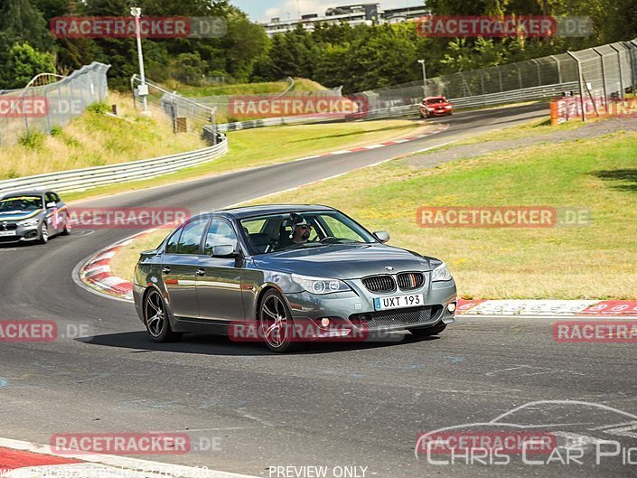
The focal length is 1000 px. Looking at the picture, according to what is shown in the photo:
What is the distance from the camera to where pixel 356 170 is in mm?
37315

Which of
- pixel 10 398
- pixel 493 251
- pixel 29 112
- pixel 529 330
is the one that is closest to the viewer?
pixel 10 398

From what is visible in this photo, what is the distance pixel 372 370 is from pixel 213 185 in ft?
95.0

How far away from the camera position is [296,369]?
883cm

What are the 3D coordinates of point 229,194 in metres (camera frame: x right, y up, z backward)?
(-3.00, 1.48, -33.56)

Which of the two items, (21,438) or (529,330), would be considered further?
(529,330)

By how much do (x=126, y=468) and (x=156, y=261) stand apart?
610cm

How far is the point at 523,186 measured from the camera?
98.4 feet

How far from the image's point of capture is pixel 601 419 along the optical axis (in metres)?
6.14

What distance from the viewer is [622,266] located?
642 inches

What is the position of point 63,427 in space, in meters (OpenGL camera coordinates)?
(-1.84, -1.36, -7.22)

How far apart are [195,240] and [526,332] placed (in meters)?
3.78

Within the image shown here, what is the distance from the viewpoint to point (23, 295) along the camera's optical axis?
17.8 m

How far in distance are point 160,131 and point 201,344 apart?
4458 cm

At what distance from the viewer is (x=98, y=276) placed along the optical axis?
19.9 meters

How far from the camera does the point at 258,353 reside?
9.92m

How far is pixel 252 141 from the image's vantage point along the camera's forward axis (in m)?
64.5

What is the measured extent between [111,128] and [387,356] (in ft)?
142

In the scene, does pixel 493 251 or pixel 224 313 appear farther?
pixel 493 251

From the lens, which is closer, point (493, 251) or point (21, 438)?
point (21, 438)

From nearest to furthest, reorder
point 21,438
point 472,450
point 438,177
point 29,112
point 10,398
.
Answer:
point 472,450, point 21,438, point 10,398, point 438,177, point 29,112

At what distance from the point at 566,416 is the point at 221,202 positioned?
25760mm

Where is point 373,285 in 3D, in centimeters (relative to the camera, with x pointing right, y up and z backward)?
(52, -44, -948)
